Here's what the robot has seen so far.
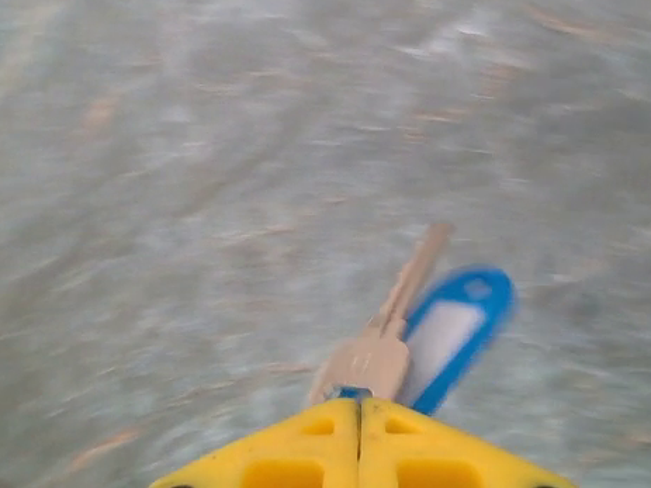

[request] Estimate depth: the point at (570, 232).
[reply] 159 mm.
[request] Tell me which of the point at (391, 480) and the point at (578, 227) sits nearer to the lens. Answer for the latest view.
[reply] The point at (391, 480).
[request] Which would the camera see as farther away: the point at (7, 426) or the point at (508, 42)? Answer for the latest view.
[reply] The point at (7, 426).
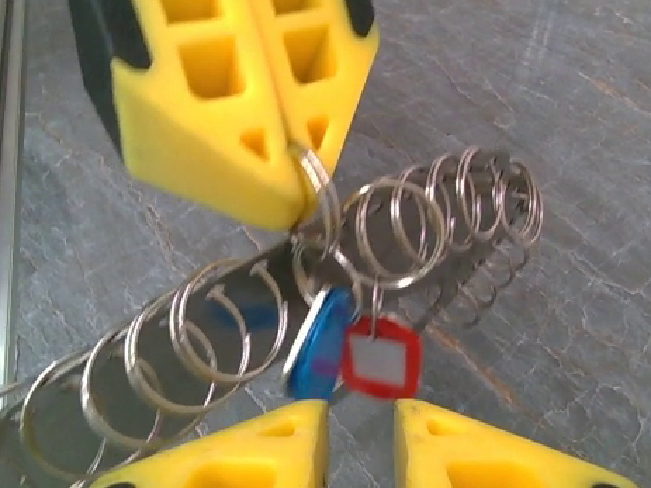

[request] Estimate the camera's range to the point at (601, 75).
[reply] 401 mm.
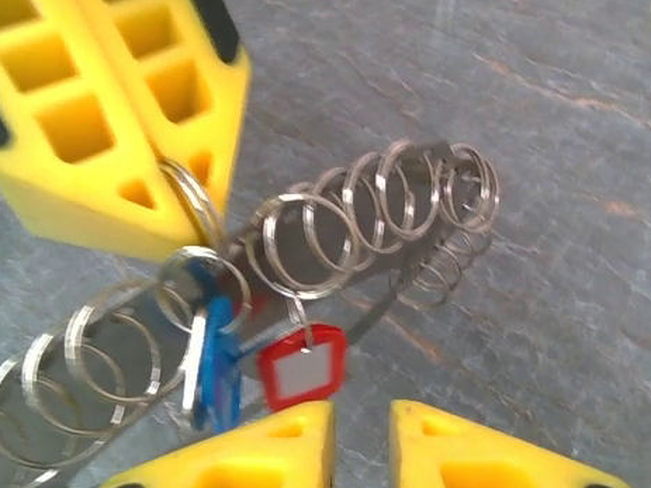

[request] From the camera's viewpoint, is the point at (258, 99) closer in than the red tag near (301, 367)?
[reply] No.
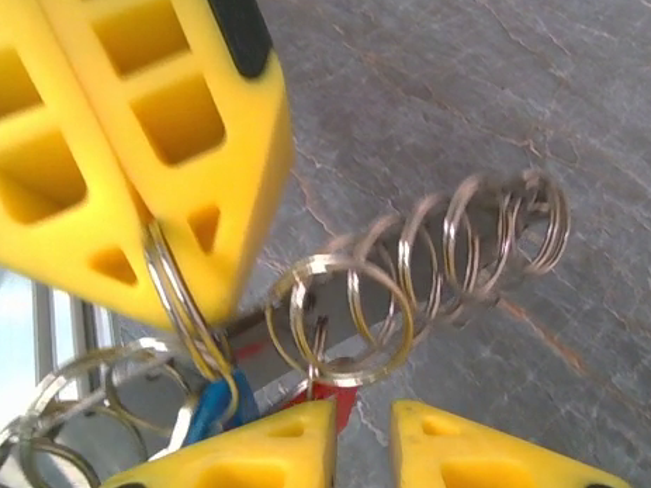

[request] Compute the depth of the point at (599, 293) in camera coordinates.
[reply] 254 mm.
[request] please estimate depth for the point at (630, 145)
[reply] 300 mm.
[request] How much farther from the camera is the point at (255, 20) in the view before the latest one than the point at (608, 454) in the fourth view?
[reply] 265 mm.
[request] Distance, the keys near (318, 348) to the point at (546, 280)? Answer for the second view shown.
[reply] 197 mm.
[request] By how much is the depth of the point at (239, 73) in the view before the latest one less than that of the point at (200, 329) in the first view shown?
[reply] 133 mm.
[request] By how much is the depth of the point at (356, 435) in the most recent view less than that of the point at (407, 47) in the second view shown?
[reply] 187 mm.
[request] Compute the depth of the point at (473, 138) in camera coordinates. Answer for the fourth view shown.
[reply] 317 mm.
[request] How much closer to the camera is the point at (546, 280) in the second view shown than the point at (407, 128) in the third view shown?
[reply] 119 mm.
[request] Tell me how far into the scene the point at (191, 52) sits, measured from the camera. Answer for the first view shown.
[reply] 265 mm.
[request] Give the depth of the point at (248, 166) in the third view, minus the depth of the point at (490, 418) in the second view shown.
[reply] 140 mm.
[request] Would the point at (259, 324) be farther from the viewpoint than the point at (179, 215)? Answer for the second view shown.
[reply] No.
